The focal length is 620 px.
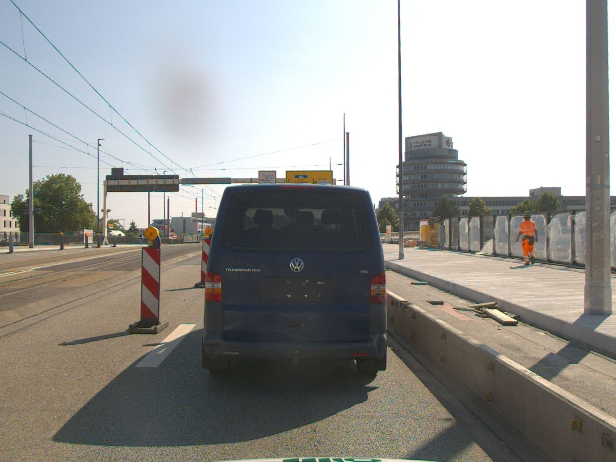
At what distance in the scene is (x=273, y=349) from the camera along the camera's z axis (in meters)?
5.68

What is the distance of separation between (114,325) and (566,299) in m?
8.45

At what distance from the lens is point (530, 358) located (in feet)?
25.2

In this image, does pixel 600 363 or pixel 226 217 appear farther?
pixel 600 363

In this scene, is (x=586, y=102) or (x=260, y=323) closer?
(x=260, y=323)

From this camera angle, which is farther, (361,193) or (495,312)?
(495,312)

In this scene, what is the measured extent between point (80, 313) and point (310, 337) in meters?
6.56

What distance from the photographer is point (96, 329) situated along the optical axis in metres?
9.25

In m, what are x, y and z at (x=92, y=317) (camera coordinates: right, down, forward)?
(-3.66, 1.39, 10.50)

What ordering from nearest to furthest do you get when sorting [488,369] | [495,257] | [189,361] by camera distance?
1. [488,369]
2. [189,361]
3. [495,257]

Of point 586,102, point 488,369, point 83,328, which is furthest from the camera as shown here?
point 586,102

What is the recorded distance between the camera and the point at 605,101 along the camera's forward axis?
10319mm

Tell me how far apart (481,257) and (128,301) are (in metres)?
17.7

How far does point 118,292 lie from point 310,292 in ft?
32.7

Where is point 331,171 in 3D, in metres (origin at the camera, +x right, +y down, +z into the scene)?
(2.94, -7.00, 76.85)

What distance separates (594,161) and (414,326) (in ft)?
15.2

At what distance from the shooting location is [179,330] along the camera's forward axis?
367 inches

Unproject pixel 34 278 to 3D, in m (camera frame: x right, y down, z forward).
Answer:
(-7.27, 1.20, 16.47)

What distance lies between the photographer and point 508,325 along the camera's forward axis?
1086 cm

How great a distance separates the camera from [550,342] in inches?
363

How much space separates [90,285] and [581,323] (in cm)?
1032

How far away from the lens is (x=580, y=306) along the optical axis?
11171mm

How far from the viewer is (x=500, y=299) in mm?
12937
